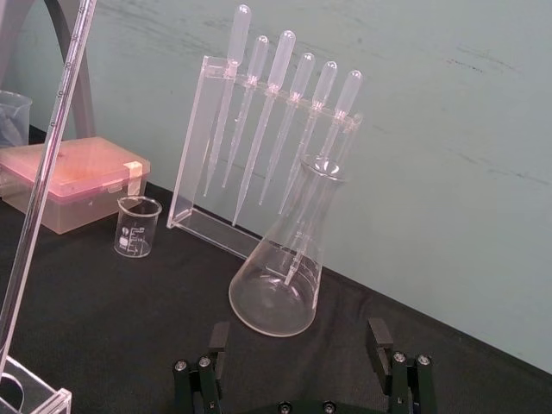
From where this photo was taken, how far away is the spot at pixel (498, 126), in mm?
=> 526mm
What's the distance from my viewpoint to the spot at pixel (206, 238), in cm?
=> 38.7cm
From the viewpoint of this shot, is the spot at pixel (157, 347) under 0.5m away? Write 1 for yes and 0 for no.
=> 1
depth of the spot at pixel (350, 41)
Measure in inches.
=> 22.1in
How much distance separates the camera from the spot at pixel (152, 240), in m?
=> 0.341m
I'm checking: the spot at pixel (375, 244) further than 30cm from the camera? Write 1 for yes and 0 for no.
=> 1
